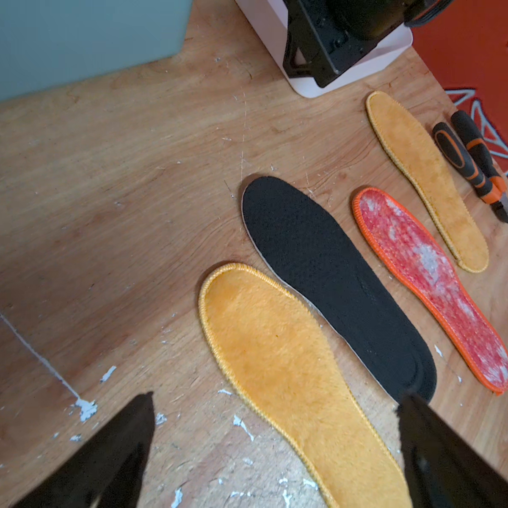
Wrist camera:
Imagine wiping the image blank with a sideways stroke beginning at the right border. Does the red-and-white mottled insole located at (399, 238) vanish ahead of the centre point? yes
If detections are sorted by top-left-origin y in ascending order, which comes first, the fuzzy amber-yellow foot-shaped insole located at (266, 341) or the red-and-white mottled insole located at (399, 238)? the red-and-white mottled insole
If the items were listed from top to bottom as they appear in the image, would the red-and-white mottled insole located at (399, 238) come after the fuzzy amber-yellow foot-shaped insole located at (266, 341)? no
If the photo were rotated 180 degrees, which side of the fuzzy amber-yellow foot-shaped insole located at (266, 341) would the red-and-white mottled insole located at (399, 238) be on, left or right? left
